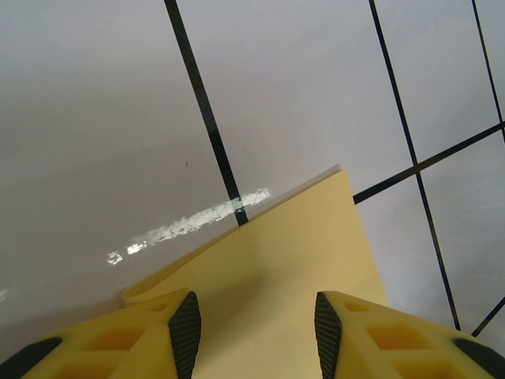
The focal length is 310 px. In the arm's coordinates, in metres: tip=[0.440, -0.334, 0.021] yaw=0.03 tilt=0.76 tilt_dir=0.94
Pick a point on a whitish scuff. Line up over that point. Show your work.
Whitish scuff: at (197, 225)
Where the gripper would land: (238, 298)
Offset right in the picture ≈ -0.014 m
Offset up in the picture ≈ 0.023 m
Picture right, in the arm's axes = (cos(yaw), sin(yaw)) = (cos(0.03), sin(0.03)) = (1.000, 0.030)
Picture up, in the arm's axes = (-sin(yaw), cos(yaw)) = (-0.030, 1.000)
Move = offset right * picture right + offset up * picture up = -0.014 * (1.000, 0.030) + 0.023 * (-0.030, 1.000) = (-0.015, 0.023) m
Goal = tip + move = (0.440, -0.334) + (-0.015, 0.023) = (0.425, -0.311) m
Length of the move = sqrt((-0.015)^2 + 0.023^2) = 0.027 m
Already lined up (within 0.02 m)? 0.027 >= 0.02, so no
